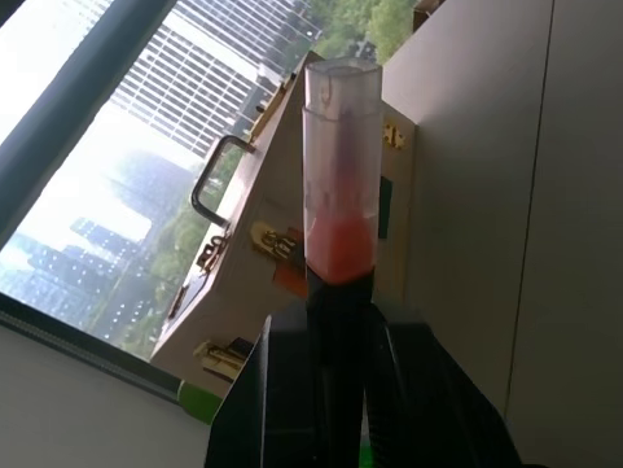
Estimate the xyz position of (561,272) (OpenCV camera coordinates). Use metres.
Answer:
(0.114, 0.018, 0.237)

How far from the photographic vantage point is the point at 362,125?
0.08 meters

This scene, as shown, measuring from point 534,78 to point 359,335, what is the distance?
1.101 feet

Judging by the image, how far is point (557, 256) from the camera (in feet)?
0.81

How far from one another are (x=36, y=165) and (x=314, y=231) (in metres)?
0.88

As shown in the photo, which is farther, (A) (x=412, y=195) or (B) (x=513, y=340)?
(A) (x=412, y=195)

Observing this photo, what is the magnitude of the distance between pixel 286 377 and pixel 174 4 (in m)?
1.24

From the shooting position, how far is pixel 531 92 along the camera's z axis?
35.5 centimetres

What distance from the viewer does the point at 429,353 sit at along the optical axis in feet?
0.24

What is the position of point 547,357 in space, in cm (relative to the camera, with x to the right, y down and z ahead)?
(10.0, 5.2, 21.7)

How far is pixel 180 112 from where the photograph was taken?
1457mm

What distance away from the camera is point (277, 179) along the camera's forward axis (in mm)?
342

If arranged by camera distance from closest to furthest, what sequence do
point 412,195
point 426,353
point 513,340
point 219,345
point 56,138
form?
point 426,353
point 513,340
point 219,345
point 412,195
point 56,138

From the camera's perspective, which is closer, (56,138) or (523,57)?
(523,57)

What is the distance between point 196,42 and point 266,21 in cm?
26.9

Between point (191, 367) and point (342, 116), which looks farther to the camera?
point (191, 367)

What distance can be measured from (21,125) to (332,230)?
91.4 cm

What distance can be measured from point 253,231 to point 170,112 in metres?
1.23

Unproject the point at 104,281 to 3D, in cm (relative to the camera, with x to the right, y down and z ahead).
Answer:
(-48.9, 11.3, 117.6)

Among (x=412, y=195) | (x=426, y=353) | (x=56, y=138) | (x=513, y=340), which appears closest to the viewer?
(x=426, y=353)

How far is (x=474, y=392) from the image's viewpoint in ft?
0.23

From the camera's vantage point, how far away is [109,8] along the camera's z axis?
0.98m

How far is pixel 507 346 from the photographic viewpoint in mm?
241
